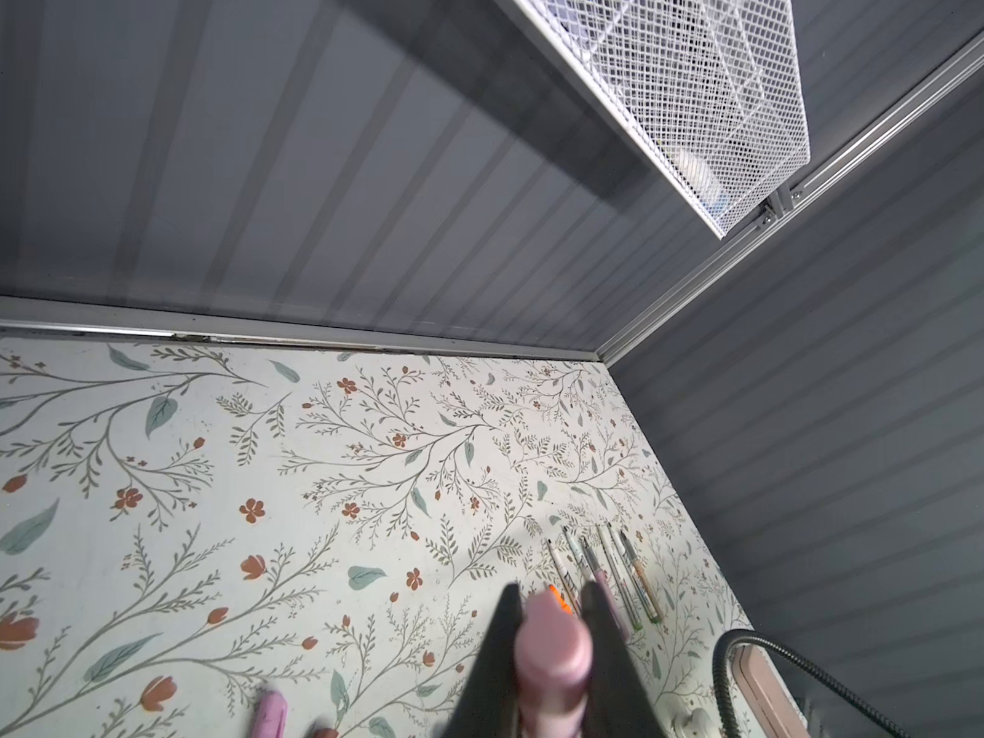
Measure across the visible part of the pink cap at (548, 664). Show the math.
Actual size ≈ 1.2 cm
Opposite edges: (515, 664), (591, 664)
Apparent size = 591 - 515 = 76 px
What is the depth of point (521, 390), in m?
0.654
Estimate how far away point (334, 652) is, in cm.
30.6
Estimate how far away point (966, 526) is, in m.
0.640
